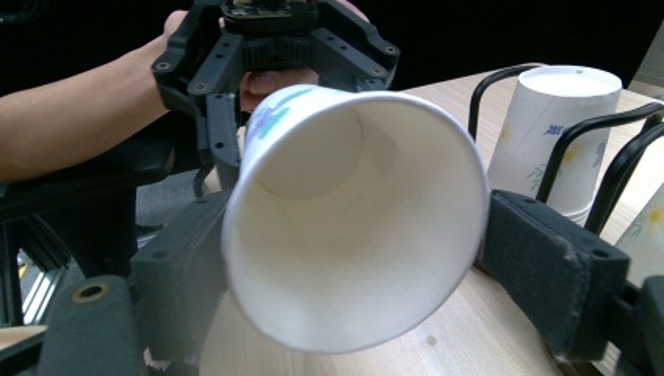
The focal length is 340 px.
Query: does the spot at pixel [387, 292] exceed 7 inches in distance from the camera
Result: no
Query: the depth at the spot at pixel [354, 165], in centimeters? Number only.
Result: 15.0
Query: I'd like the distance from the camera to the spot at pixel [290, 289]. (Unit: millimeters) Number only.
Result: 111
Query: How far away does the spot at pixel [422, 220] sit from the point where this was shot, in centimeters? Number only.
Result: 11.8
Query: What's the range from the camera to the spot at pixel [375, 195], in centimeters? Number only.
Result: 13.8
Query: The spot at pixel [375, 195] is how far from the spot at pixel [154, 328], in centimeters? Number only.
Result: 9.4
